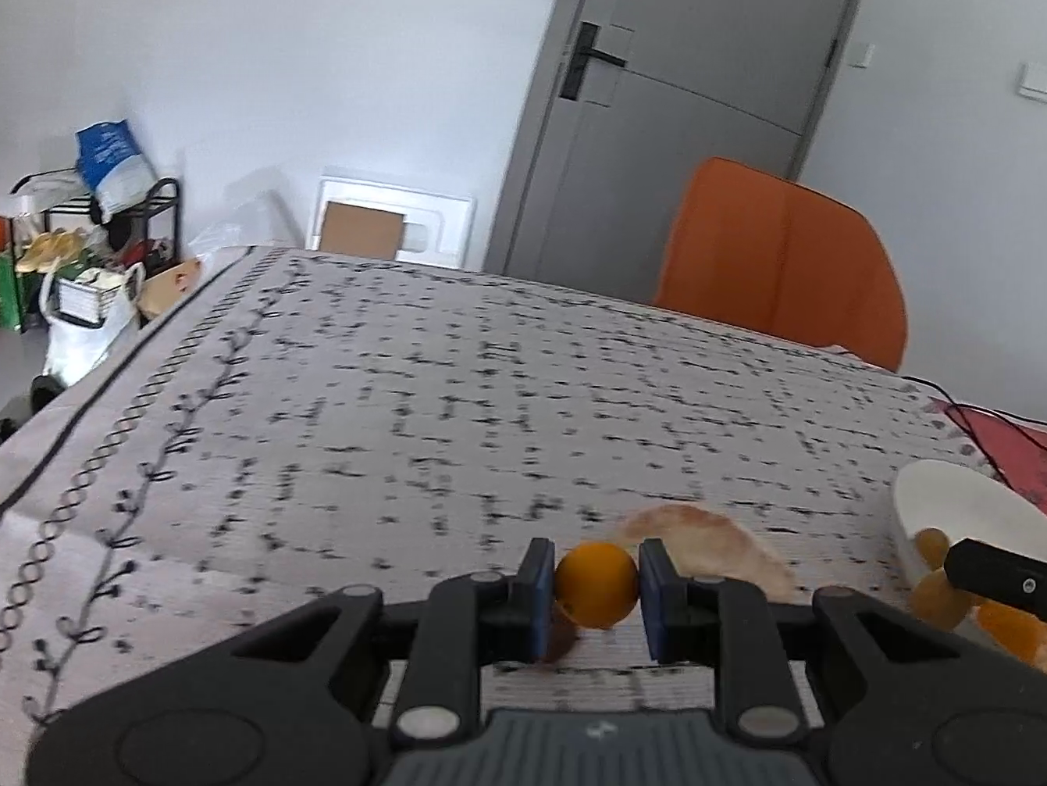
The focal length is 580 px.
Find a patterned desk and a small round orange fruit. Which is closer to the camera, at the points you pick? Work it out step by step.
Patterned desk: at (450, 394), depth: about 31.6 cm
Small round orange fruit: at (596, 585), depth: about 12.8 cm
Comparison: 12.8 < 31.6
Closer to the camera: small round orange fruit
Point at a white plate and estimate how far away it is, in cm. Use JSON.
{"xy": [988, 511], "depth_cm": 34.2}
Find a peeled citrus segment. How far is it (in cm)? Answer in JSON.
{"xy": [711, 542], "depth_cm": 25.2}
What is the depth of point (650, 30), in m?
1.376
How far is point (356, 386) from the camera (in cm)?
29.5
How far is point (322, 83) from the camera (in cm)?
129.2
